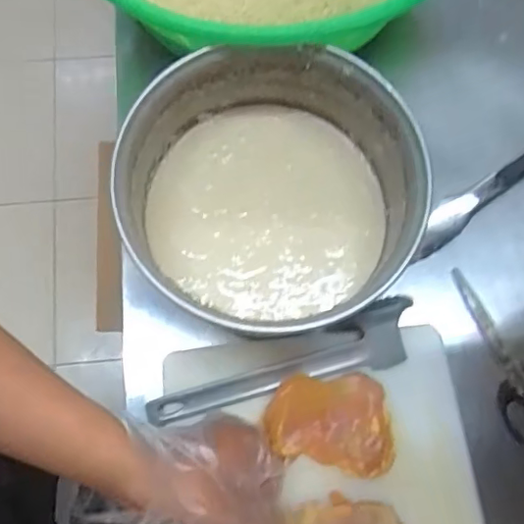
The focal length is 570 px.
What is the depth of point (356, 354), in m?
0.465
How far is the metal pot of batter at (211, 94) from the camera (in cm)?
48.4
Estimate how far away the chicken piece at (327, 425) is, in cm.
46.8
